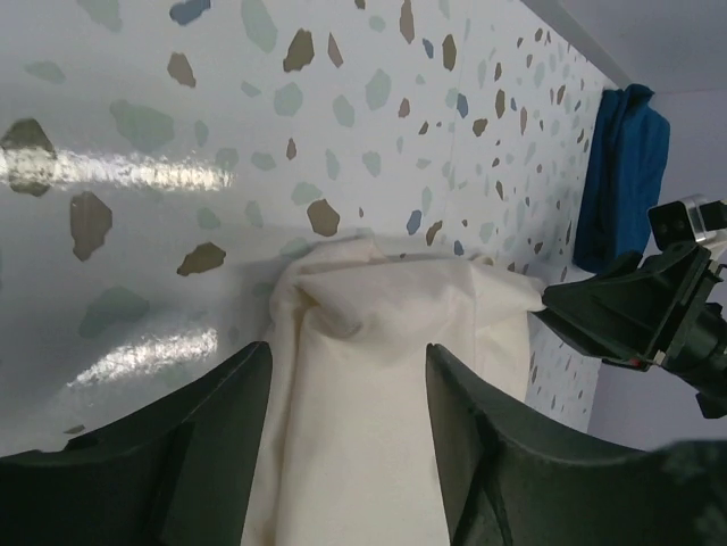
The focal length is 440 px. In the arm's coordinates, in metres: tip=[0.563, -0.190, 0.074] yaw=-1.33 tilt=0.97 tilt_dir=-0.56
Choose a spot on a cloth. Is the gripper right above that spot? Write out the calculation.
Cloth: at (347, 466)
Where the gripper would land: (250, 312)
Error right in the picture ≈ 0.035 m
Error up in the picture ≈ -0.082 m
Picture right, in the arm's axes = (cos(yaw), sin(yaw)) = (cos(-1.33), sin(-1.33)) = (0.238, -0.971)
Picture up, in the arm's axes = (-sin(yaw), cos(yaw)) = (0.971, 0.238)
Move = error right · picture right + error up · picture up = 0.035 · (0.238, -0.971) + (-0.082) · (0.971, 0.238) = (-0.071, -0.054) m
Goal = tip + move = (0.563, -0.190) + (-0.071, -0.054) = (0.492, -0.244) m
Length of the move = √((-0.071)² + (-0.054)²) = 0.089 m
Lined up (within 0.02 m)? 0.089 ≥ 0.02, so no
